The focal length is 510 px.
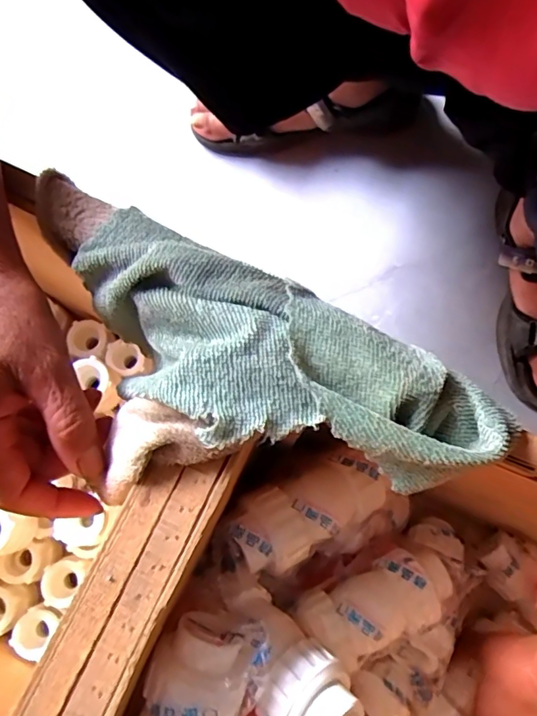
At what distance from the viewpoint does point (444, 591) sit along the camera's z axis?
0.349 metres

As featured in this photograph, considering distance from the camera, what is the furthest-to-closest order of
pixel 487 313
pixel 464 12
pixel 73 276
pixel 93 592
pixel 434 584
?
pixel 487 313 > pixel 73 276 > pixel 434 584 > pixel 93 592 > pixel 464 12

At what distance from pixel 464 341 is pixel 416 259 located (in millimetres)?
102

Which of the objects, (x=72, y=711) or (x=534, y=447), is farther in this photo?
(x=534, y=447)

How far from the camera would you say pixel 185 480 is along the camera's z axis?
0.783 ft

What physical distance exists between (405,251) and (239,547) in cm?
38.0

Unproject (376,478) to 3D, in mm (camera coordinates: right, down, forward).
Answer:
(72, 80, 340)

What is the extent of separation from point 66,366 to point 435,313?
0.407 metres

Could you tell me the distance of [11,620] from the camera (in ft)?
1.388

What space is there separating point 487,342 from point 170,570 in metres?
0.428

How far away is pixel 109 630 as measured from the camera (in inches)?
8.74

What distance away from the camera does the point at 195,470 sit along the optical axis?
240 millimetres

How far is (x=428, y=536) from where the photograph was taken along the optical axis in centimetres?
43.3

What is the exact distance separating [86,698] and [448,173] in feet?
1.899

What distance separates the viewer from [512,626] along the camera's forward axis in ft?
1.383

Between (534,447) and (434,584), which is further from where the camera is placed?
(434,584)

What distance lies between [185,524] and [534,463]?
0.547 feet

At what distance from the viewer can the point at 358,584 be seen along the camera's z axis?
341mm

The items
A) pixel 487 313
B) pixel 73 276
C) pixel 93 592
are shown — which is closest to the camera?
pixel 93 592

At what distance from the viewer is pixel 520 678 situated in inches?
12.67

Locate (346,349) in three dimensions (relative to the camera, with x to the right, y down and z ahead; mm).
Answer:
(35, -4, 231)

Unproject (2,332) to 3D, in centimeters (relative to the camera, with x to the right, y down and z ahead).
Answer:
(-12.1, -1.2, 23.3)

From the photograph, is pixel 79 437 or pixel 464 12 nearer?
pixel 464 12
